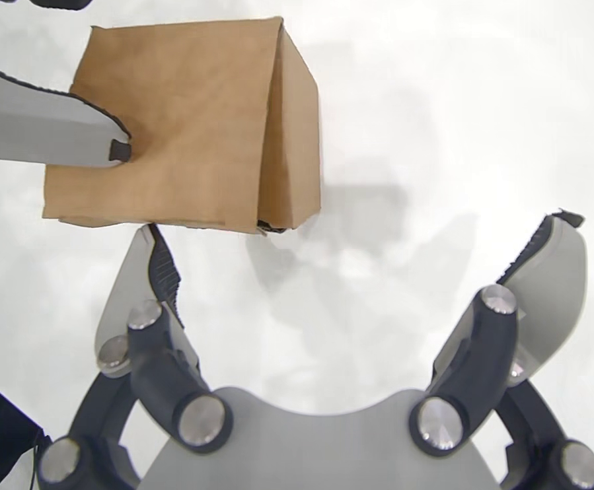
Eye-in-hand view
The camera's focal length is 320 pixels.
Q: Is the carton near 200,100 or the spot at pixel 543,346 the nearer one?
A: spot at pixel 543,346
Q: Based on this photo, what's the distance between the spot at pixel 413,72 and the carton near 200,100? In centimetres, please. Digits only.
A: 13.0
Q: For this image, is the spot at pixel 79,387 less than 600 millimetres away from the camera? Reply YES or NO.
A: YES
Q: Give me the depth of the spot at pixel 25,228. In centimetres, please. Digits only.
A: 25.8
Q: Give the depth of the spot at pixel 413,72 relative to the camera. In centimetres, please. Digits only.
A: 16.7
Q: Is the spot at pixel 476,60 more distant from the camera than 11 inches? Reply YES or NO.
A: NO
